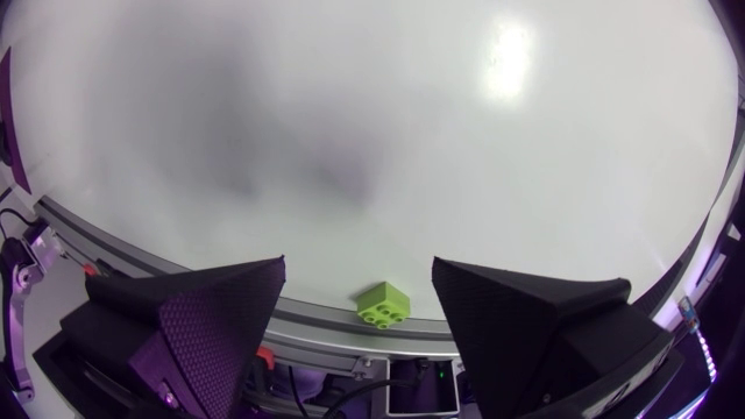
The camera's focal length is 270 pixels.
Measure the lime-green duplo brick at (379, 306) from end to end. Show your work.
True size ≈ 4.3 cm
Edges: (357, 316), (406, 295)
Apparent size = sqrt((406 - 357)^2 + (316 - 295)^2) = 53 px
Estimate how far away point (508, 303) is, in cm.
6.1
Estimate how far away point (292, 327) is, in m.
0.201
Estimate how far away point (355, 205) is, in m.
0.167
